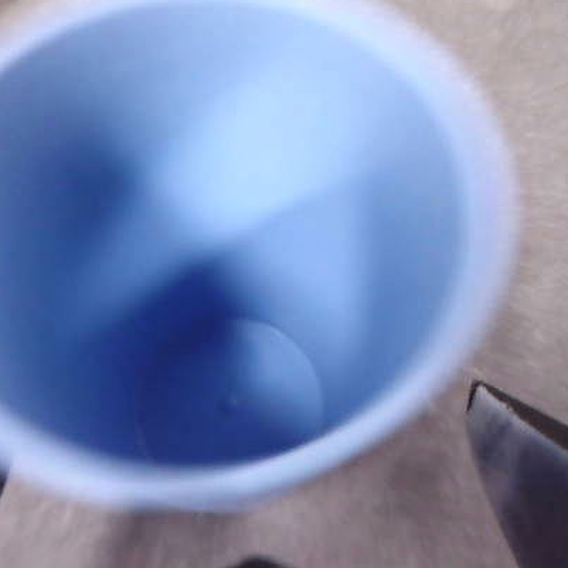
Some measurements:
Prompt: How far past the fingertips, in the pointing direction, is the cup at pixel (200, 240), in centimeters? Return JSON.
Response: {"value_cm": 1.4}

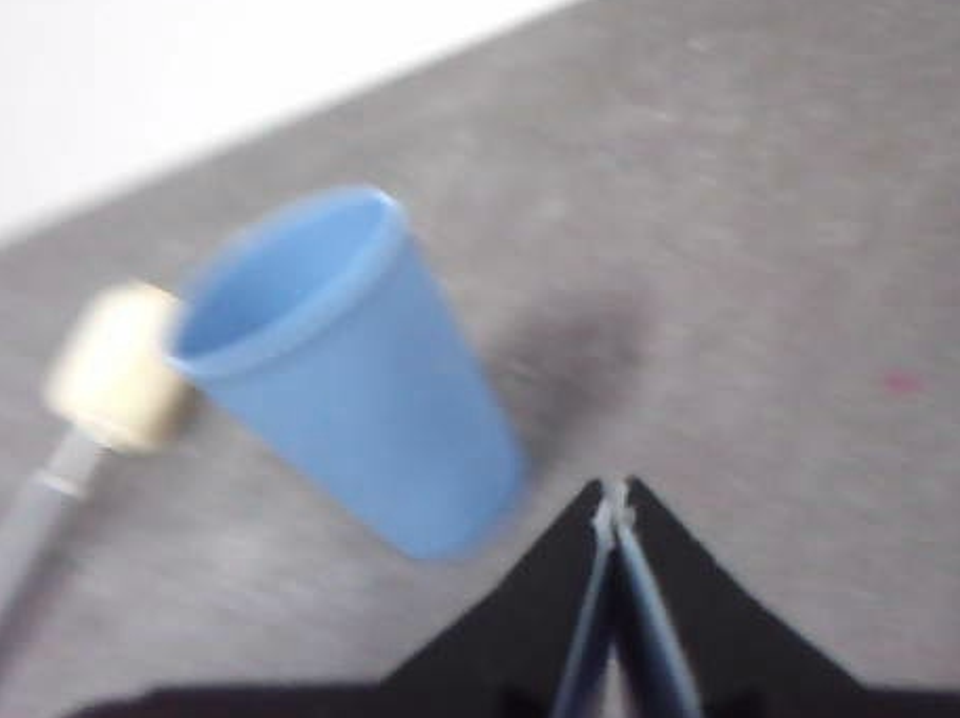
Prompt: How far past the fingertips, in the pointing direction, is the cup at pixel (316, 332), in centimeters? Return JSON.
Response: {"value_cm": 12.5}

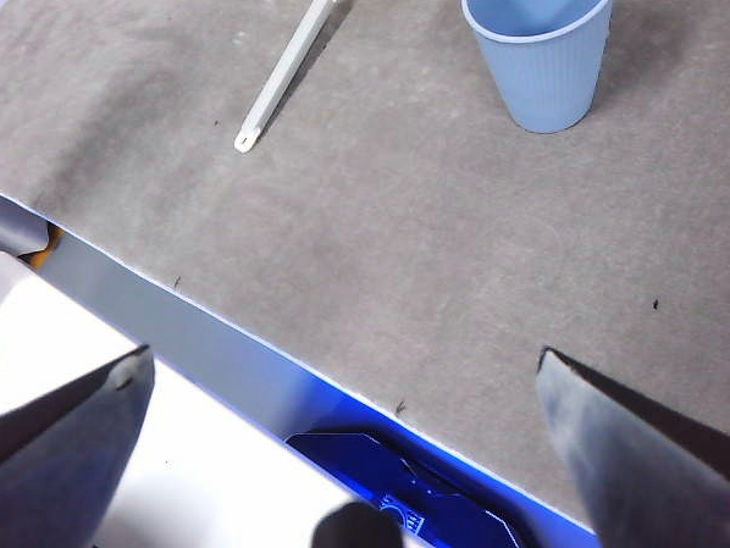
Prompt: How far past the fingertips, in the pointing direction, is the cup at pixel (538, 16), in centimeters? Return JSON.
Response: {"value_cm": 27.1}

